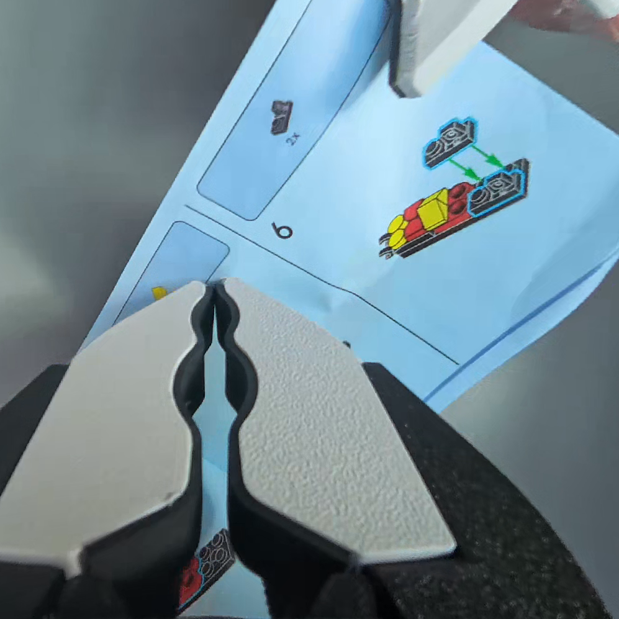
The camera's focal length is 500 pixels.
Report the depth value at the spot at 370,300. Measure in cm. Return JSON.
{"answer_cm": 13.5}
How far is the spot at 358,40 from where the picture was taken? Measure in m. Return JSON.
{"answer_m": 0.104}
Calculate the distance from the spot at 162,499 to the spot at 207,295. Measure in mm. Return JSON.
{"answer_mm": 56}
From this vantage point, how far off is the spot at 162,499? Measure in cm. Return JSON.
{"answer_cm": 6.6}
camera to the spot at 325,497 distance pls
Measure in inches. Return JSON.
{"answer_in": 2.8}
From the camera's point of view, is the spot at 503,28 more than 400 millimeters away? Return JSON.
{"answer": false}
